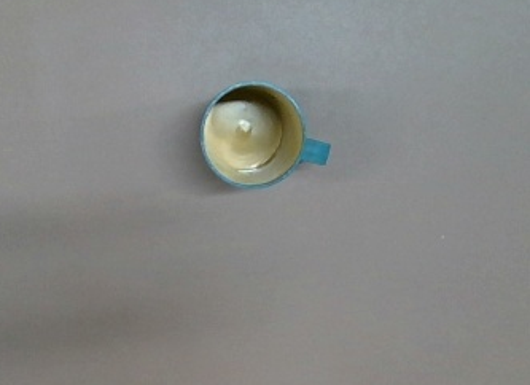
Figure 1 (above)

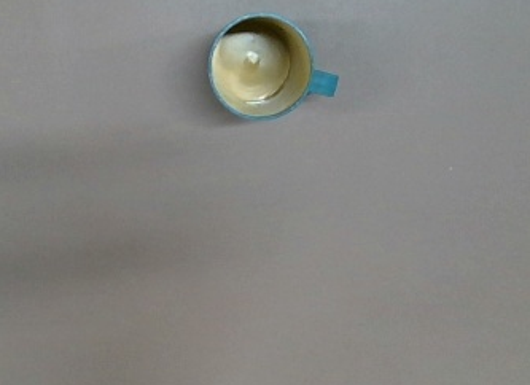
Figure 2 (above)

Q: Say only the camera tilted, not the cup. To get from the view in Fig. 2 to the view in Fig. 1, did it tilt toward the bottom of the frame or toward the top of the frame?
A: Toward the top of the frame.
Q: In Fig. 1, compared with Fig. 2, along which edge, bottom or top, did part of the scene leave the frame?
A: Bottom.
